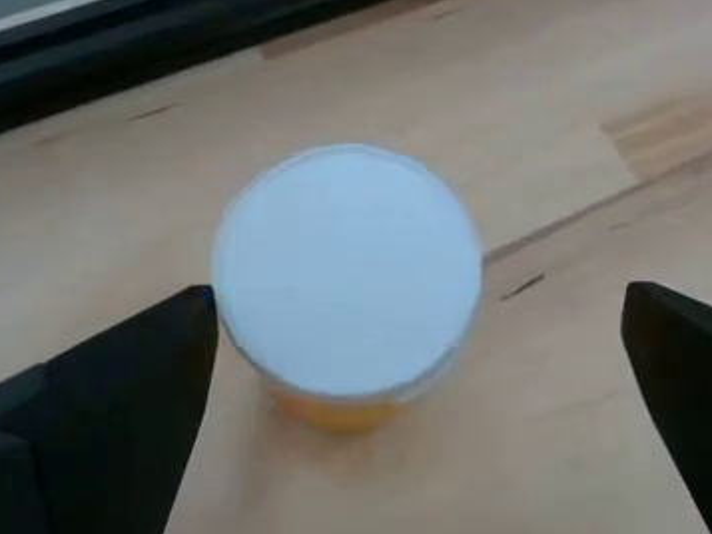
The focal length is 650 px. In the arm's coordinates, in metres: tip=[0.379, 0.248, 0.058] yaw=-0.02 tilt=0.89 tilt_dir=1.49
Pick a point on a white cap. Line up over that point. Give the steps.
White cap: pixel (348, 285)
Spot straight below the gripper: (427, 314)
Error right in the picture ≈ -0.013 m
Error up in the picture ≈ 0.003 m
Picture right, in the arm's axes = (cos(yaw), sin(yaw)) = (cos(-0.02), sin(-0.02)) = (1.000, -0.020)
Picture up, in the arm's axes = (-sin(yaw), cos(yaw)) = (0.020, 1.000)
Move = error right · picture right + error up · picture up = -0.013 · (1.000, -0.020) + 0.003 · (0.020, 1.000) = (-0.013, 0.003) m
New position = tip + move = (0.379, 0.248) + (-0.013, 0.003) = (0.366, 0.251) m
Length of the move = √((-0.013)² + 0.003²) = 0.013 m
Already lined up (within 0.02 m)? 0.013 < 0.02, so yes
